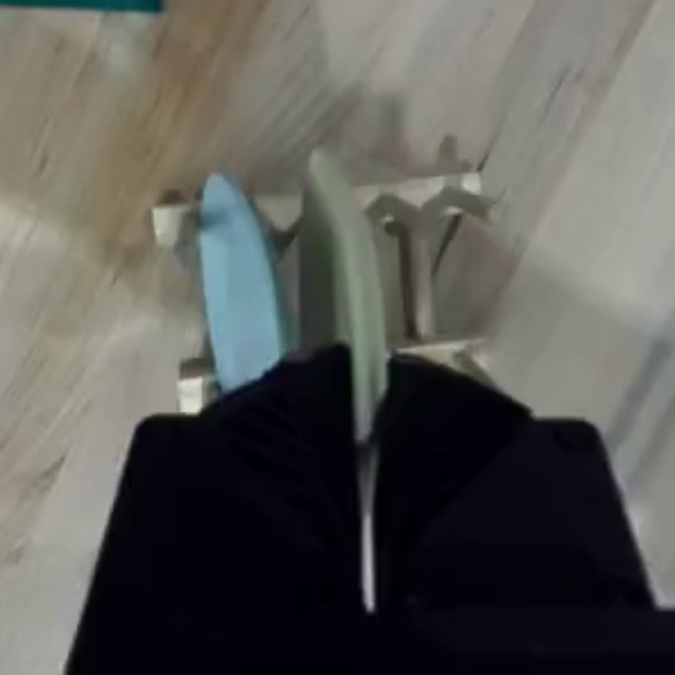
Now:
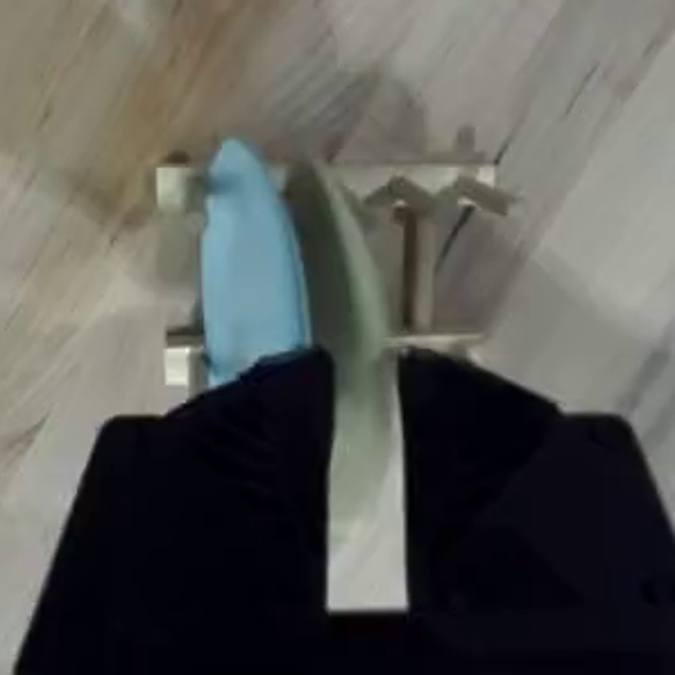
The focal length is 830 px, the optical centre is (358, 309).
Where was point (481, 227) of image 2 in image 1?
[473, 233]
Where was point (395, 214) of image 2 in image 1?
[386, 229]
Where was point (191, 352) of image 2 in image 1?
[204, 382]
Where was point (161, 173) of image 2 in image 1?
[157, 212]
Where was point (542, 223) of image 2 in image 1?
[531, 224]
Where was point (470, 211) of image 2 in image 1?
[458, 219]
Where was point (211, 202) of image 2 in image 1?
[203, 238]
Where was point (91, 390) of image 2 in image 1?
[107, 424]
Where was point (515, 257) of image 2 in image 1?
[509, 259]
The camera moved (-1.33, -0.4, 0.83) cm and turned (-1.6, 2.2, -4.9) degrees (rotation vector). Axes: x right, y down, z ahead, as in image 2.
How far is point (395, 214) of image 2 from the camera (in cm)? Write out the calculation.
In image 1: (386, 229)
Lens distortion: small
Without the rotation = (386, 229) rotated by (1.6, -2.2, 4.9) degrees = (362, 207)
Disparity in x = 362 - 395 = -33 px
Pixels from centre = 362 - 358 = 4 px
Depth = (focal length × move right - pixels from centre × move ahead) / disparity = (830 × (-1.33) - 4 × 0.83) / (-33) = (-1103.9 - 3.32) / (-33) = -1107.22 / (-33) = 33.6 cm
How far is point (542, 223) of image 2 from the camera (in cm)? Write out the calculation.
In image 1: (531, 224)
Lens distortion: small
Without the rotation = (531, 224) rotated by (1.6, -2.2, 4.9) degrees = (506, 215)
Disparity in x = 506 - 542 = -36 px
Pixels from centre = 506 - 358 = 148 px
Depth = (focal length × move right - pixels from centre × move ahead) / disparity = (830 × (-1.33) - 148 × 0.83) / (-36) = (-1103.9 - 122.84) / (-36) = -1226.74 / (-36) = 34.1 cm
